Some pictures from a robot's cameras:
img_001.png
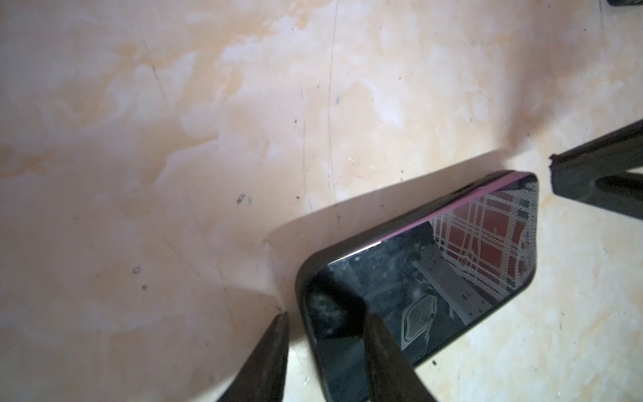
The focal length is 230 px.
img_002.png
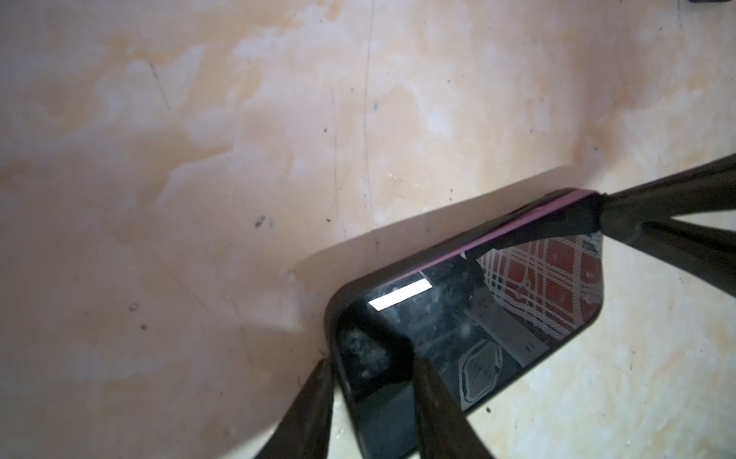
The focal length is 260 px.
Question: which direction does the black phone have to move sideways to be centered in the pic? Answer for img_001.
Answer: left

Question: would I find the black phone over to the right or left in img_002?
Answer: right

